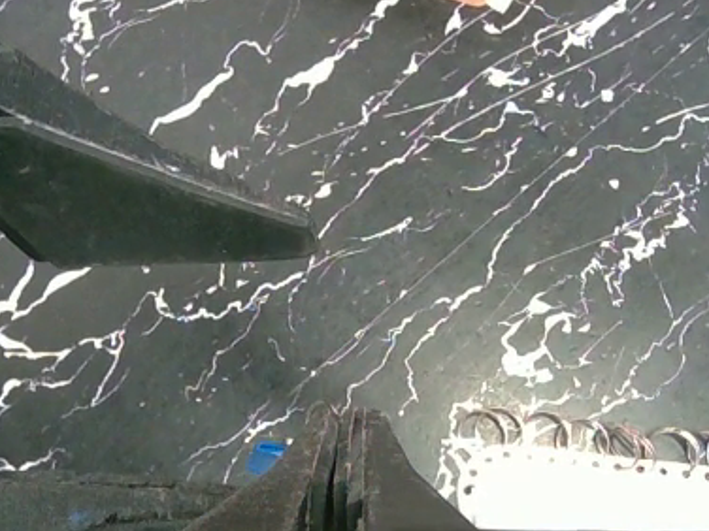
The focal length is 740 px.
1. For the point at 17,460 and the point at 57,8, which is farther from the camera? Reply in plain English.
the point at 57,8
2. So how far away from us is the point at 636,21 in this picture? Answer in m. No need to be exact. Reply in plain English.
0.40 meters, roughly.
3. Estimate how far from the lens the point at 31,347 is. Answer in m. No need to be exact. Reply in plain English.
It's about 0.39 meters away.
4. how far between the point at 319,373 and the point at 17,460
Answer in m. No need to be exact. Reply in plain English.
About 0.16 meters, straight-line.
